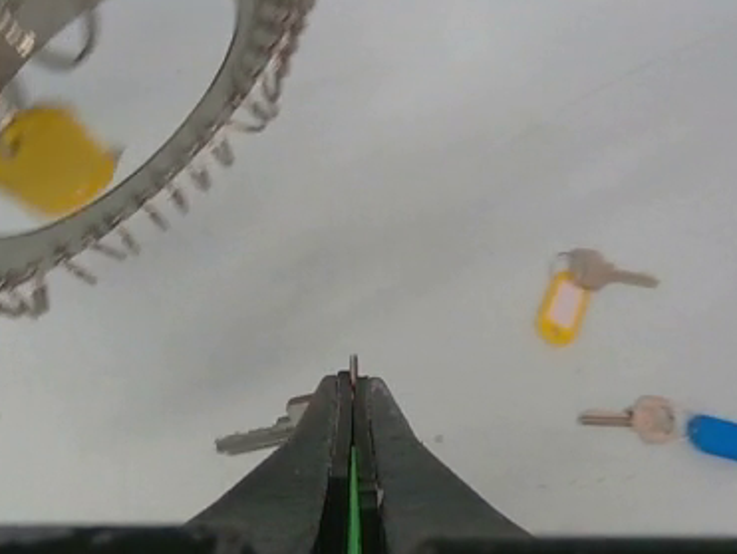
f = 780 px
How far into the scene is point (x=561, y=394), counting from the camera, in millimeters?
415 mm

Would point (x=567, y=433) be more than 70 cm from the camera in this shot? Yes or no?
no

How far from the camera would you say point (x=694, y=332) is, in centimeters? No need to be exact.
44 cm

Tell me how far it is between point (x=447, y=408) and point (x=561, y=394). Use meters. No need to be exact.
0.06 m

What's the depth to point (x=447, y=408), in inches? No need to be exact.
16 in

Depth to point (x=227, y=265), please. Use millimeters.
416 mm

